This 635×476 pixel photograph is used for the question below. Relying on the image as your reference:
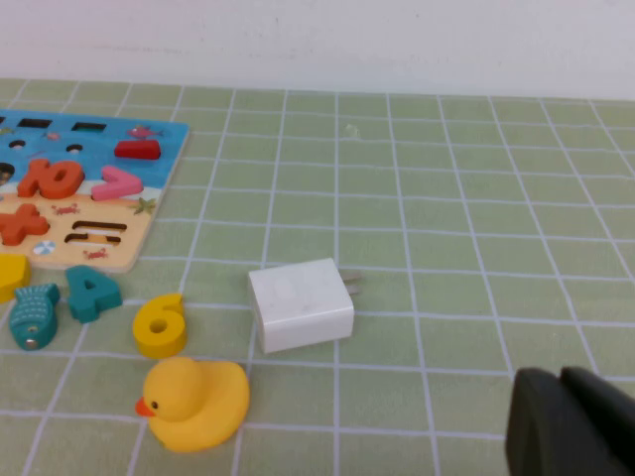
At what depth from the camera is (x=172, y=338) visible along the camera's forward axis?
0.313 m

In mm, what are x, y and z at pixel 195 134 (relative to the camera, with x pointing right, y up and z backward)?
(-90, 88, -476)

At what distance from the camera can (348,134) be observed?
1.596ft

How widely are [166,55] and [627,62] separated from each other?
39.5cm

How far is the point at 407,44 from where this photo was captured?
50.8 cm

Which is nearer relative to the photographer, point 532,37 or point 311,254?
point 311,254

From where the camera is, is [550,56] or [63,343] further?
[550,56]

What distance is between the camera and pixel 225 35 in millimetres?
506

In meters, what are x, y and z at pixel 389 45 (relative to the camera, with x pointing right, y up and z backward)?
(0.067, 0.170, -0.509)

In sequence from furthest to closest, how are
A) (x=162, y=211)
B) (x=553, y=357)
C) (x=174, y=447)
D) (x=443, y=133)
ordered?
(x=443, y=133), (x=162, y=211), (x=553, y=357), (x=174, y=447)

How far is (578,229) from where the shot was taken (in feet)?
1.350

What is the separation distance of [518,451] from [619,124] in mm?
487

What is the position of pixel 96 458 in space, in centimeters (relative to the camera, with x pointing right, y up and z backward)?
(-9.9, -10.0, -28.1)

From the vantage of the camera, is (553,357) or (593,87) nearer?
(553,357)

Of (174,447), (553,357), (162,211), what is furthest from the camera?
(162,211)

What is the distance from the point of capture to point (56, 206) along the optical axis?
387 millimetres

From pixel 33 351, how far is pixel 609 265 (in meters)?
0.347

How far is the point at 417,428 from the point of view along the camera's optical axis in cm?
29.3

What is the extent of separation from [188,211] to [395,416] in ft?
0.649

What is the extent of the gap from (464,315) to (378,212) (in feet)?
0.332

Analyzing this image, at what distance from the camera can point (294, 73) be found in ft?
1.731

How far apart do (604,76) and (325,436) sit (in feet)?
1.372

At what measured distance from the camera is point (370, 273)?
37.1 cm
